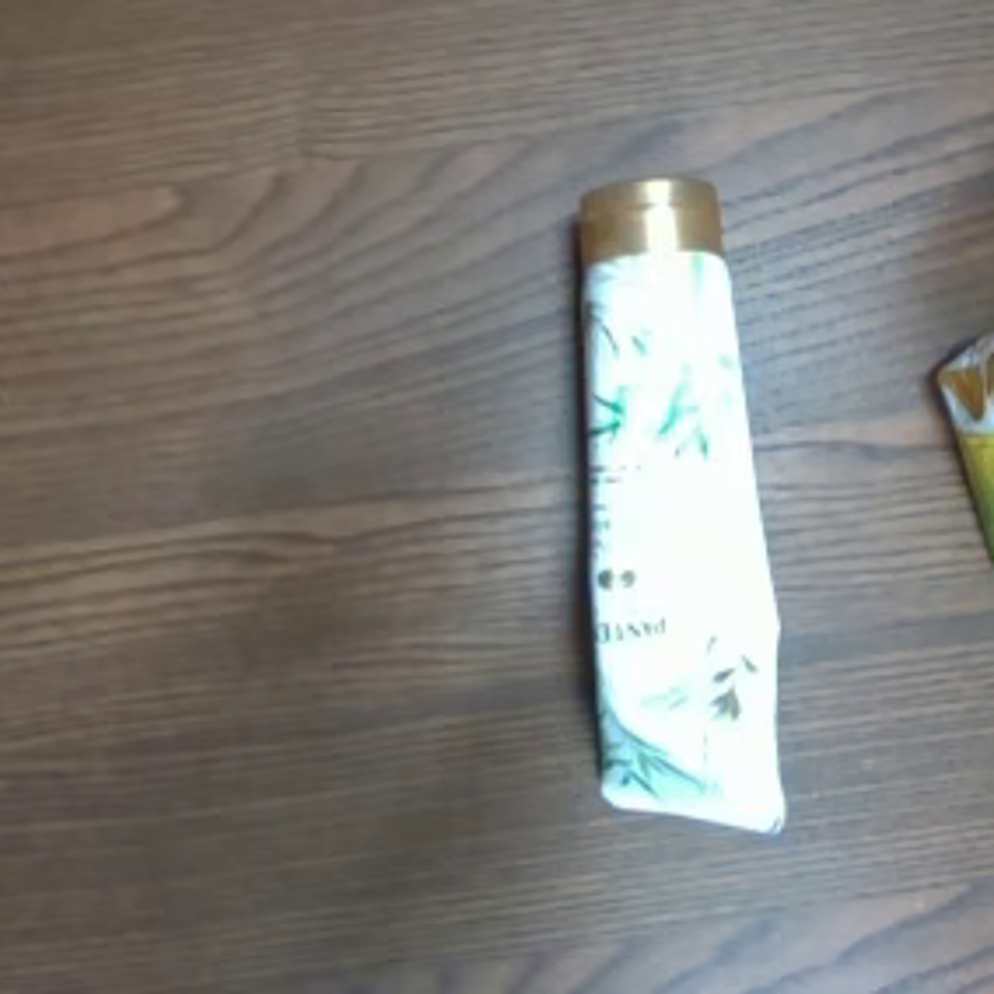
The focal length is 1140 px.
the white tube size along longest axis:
20.2 cm.
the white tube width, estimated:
5.3 cm.
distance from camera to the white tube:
35.6 cm.
